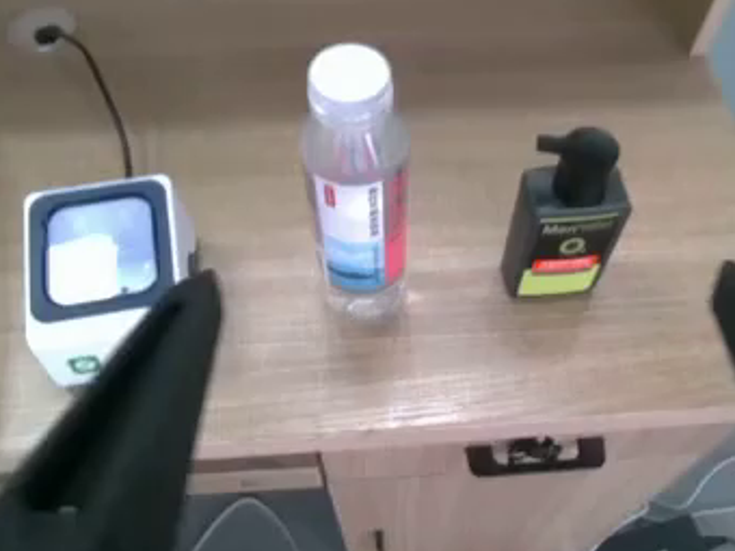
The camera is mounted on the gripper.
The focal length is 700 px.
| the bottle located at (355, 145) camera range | 32.2 centimetres |
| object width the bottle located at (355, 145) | 4.8 centimetres |
